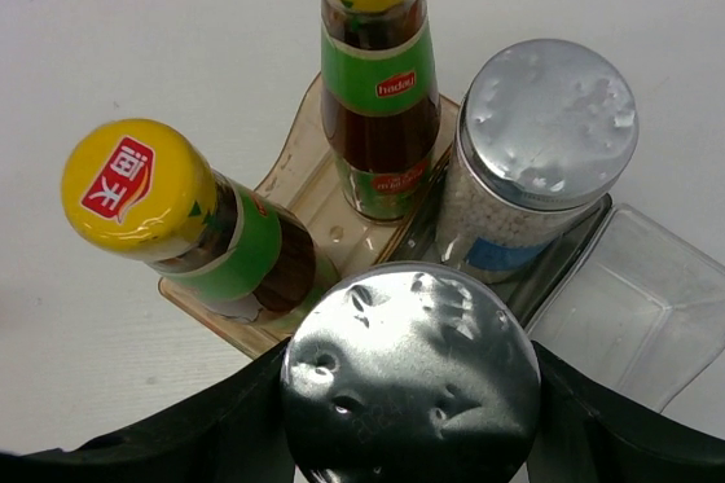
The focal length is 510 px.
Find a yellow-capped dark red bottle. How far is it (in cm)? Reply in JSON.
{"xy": [145, 198], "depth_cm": 11.3}
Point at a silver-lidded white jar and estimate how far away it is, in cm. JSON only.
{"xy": [548, 121], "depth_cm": 16.1}
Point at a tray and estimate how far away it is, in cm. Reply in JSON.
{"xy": [303, 181], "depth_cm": 30.1}
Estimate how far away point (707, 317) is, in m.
0.276
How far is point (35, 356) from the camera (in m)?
0.294
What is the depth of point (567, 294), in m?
0.305
